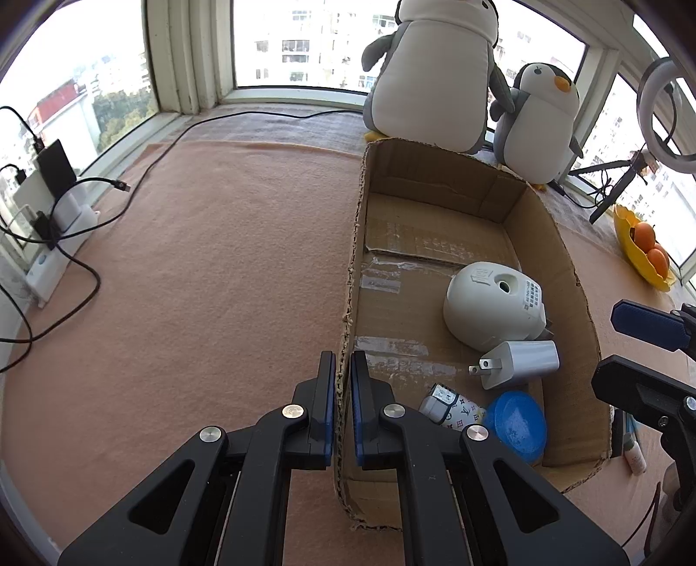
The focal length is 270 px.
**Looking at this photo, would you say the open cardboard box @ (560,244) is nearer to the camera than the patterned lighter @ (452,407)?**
no

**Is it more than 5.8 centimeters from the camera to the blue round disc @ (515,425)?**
yes

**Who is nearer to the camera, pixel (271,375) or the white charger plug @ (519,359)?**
the white charger plug @ (519,359)

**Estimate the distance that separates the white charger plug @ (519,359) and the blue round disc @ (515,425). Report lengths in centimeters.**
3.9 centimeters

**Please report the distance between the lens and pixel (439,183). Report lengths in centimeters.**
23.2 centimeters

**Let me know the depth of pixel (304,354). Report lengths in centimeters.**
16.4 centimeters

